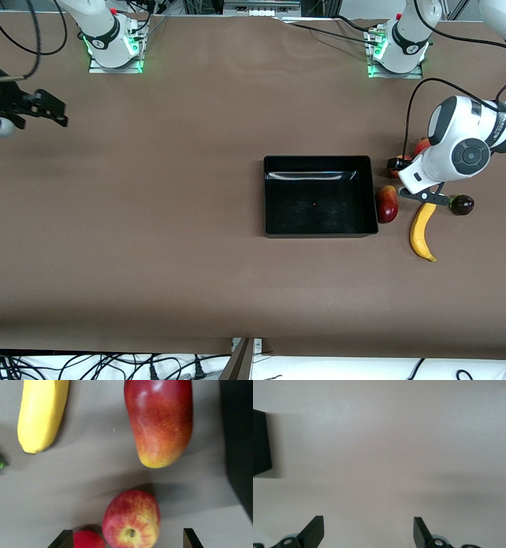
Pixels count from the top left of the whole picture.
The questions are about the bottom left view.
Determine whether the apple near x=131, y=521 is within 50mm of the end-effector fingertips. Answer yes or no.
yes
